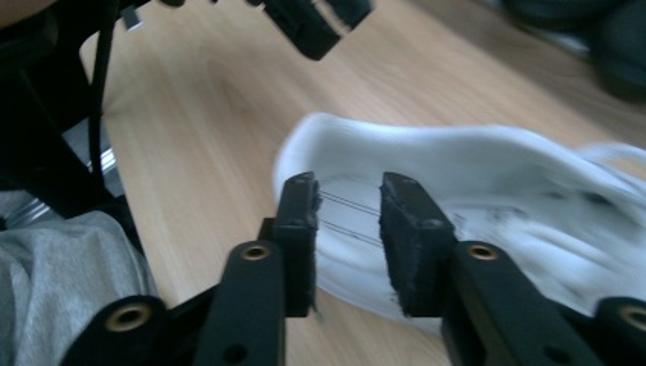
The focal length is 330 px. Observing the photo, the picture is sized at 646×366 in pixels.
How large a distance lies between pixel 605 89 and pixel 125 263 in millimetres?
372

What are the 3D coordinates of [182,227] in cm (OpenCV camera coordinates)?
(-11.1, 3.6, 26.1)

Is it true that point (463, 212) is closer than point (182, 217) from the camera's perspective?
Yes

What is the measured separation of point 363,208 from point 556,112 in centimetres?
16.0

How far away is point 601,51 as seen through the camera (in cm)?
21.4

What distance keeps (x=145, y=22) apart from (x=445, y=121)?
385mm

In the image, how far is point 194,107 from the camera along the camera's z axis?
32.1 cm

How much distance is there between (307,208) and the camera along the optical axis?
0.085 metres

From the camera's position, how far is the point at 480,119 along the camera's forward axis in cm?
24.8

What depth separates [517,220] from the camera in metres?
0.193

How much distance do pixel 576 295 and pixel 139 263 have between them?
284mm

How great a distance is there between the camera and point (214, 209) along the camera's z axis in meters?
0.263

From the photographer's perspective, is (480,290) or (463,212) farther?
(463,212)

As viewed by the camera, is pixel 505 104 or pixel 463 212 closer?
pixel 463 212

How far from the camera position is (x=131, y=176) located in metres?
0.299

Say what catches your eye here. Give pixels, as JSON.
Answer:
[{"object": "blurred sneaker", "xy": [494, 183]}]

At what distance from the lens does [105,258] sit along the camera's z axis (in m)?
0.240

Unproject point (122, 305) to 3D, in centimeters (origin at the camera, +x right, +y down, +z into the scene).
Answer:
(-3.7, 2.3, 6.0)
